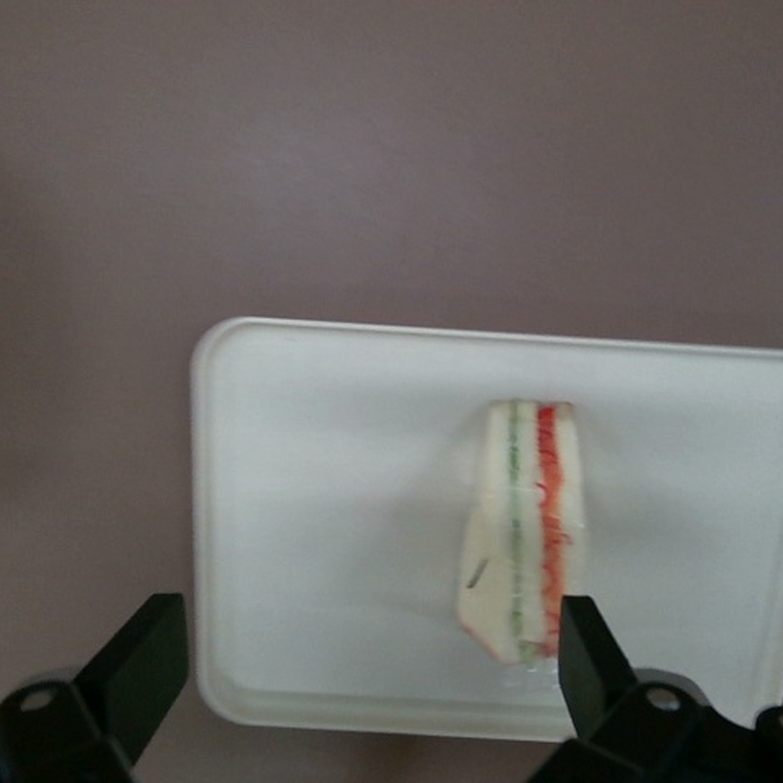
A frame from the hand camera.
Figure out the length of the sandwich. 14.2 cm
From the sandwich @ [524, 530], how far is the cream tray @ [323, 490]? 12.8 cm
